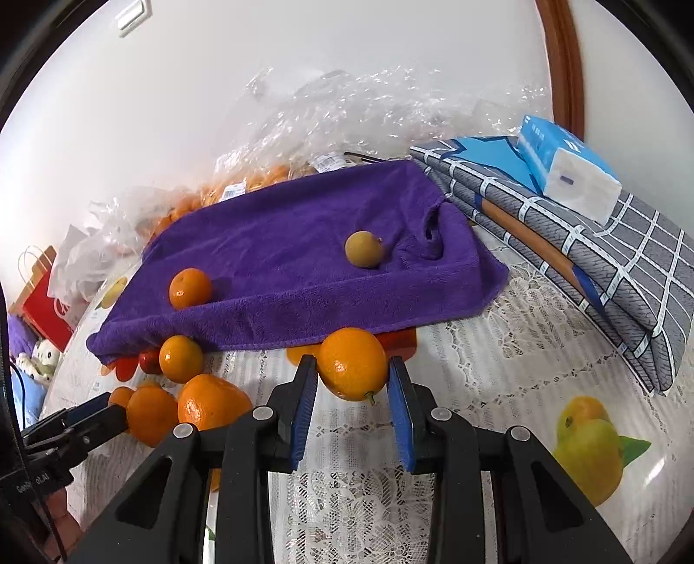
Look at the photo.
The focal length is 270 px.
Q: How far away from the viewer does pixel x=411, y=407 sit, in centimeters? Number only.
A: 8
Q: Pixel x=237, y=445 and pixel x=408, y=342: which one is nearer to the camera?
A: pixel x=237, y=445
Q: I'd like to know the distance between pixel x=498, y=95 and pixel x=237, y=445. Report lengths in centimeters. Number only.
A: 59
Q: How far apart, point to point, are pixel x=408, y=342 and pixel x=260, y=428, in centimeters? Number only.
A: 11
